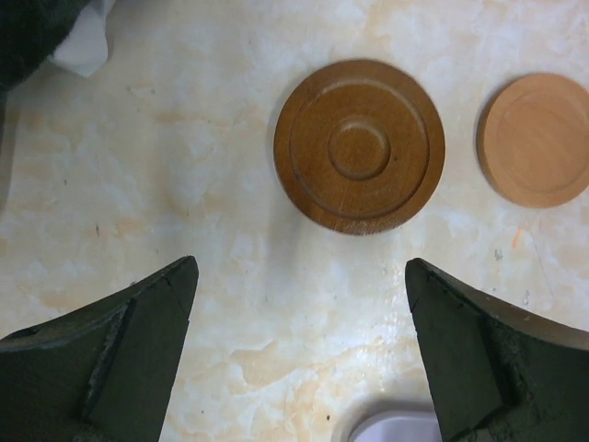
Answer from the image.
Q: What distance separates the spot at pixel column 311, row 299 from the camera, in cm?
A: Looks like 23.5 centimeters.
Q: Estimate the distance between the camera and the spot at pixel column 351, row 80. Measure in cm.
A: It's roughly 22.3 centimeters from the lens.
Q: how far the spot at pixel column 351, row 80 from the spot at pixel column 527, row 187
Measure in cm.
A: Estimated: 13.9 centimeters.
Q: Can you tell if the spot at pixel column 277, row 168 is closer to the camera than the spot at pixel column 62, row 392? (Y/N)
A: N
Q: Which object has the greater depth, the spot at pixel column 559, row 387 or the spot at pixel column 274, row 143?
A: The spot at pixel column 274, row 143 lies farther out.
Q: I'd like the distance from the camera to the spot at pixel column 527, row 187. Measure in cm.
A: Approximately 24.1 centimeters.
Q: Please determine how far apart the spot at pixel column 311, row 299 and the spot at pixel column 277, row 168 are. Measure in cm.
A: About 8.8 centimeters, straight-line.
